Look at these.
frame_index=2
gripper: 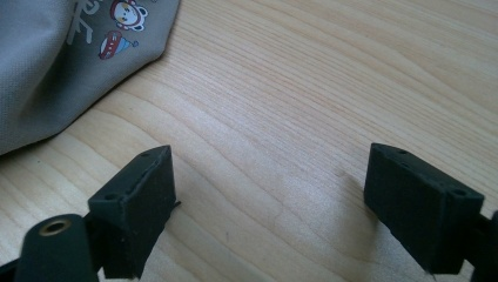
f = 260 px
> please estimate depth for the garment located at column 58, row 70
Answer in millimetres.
It's about 149 millimetres away.
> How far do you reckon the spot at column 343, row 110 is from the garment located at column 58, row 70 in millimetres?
Somewhere around 166 millimetres.
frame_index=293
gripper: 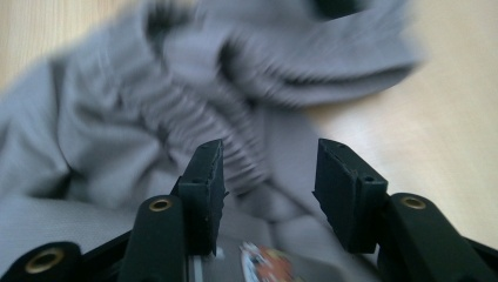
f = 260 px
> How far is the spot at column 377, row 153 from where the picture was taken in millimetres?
I'd estimate 184 millimetres.
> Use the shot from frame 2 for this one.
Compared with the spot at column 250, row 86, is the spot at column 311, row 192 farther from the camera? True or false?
False.
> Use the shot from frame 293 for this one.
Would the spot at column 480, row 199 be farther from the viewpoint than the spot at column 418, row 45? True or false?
False.
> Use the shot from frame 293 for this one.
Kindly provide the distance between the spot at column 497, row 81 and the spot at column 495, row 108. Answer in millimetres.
roughly 23 millimetres
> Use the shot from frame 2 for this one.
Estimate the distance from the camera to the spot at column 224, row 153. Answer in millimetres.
132 millimetres from the camera.
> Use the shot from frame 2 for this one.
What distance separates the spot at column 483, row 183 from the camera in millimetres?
I'd estimate 115 millimetres.
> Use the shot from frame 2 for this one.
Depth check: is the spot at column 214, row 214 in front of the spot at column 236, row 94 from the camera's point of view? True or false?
True.
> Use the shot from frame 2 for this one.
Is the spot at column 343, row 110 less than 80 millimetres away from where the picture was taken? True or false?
False.
